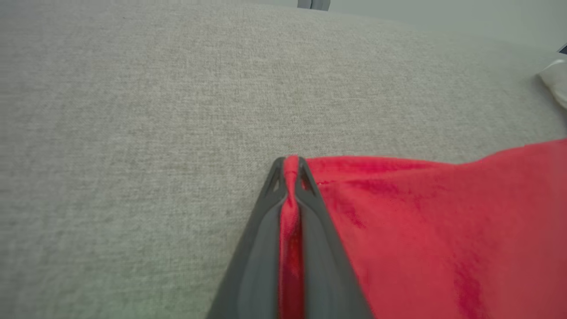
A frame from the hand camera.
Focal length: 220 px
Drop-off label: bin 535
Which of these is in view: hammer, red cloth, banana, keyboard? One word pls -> cloth
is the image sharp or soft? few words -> Soft, a bit blurry
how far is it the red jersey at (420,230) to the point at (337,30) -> 165 mm
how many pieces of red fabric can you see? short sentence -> There is one piece of red fabric.
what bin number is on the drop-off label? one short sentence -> The drop-off label says bin 535.
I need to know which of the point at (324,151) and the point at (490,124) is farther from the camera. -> The point at (490,124)
